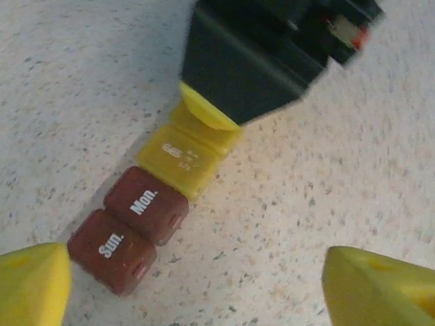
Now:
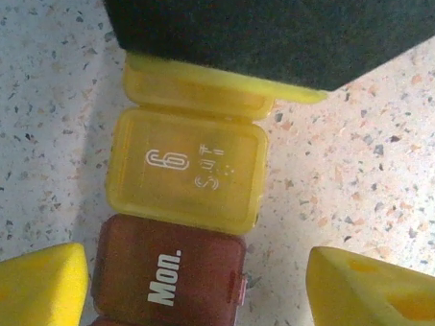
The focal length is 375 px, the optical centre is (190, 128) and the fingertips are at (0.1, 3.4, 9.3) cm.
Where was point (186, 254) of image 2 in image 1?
[159, 194]
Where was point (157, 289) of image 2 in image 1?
[137, 204]
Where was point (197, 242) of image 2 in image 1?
[167, 191]
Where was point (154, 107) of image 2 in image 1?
[176, 129]
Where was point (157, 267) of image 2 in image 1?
[142, 195]
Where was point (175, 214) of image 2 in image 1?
[163, 175]
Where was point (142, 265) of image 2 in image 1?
[136, 191]
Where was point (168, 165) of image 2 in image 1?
[171, 152]
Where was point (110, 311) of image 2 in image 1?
[110, 206]
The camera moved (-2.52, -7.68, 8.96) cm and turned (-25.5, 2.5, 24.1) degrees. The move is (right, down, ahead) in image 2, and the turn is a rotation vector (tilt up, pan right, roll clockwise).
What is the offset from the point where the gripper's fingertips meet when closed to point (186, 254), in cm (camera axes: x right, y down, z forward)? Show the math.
Same point in image 1: (159, 194)
Lens distortion: small
With the camera's turn undone = (159, 194) rotated by (25.5, -2.5, -24.1) degrees = (137, 40)
Shift in y = 40 - 254 = -214 px
Pixels from centre = 40 - 128 = -88 px
Depth = (focal length * move down - pixels from centre * move ahead) / shift = (375 * (-7.68) - (-88) * 8.96) / (-214) = (-2880 - (-788.48)) / (-214) = -2091.52 / (-214) = 9.8 cm
Right of the camera = (x - centre x) * depth / focal length = (186 - 190) * 9.8 / 375 = -0.1 cm
Down from the camera = (y - centre y) * depth / focal length = (254 - 128) * 9.8 / 375 = 3.3 cm
Offset = (right, down, depth) - fingertips = (-0.1, 3.3, 9.8) - (0.1, 3.4, 9.3) = (-0.2, -0.1, 0.5) cm
Is that point where the fingertips would close? yes
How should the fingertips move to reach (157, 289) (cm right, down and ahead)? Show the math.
Same point in image 1: (137, 204)
Lens distortion: small
With the camera's turn undone = (137, 204) rotated by (25.5, -2.5, -24.1) degrees = (121, 58)
Shift in y = 58 - 289 = -231 px
Pixels from centre = 58 - 128 = -70 px
Depth = (focal length * move down - pixels from centre * move ahead) / shift = (375 * (-7.68) - (-70) * 8.96) / (-231) = (-2880 - (-627.2)) / (-231) = -2252.8 / (-231) = 9.8 cm
Right of the camera = (x - centre x) * depth / focal length = (157 - 190) * 9.8 / 375 = -0.9 cm
Down from the camera = (y - centre y) * depth / focal length = (289 - 128) * 9.8 / 375 = 4.2 cm
Offset = (right, down, depth) - fingertips = (-0.9, 4.2, 9.8) - (0.1, 3.4, 9.3) = (-1.0, 0.8, 0.5) cm
Is that point where the fingertips would close? yes
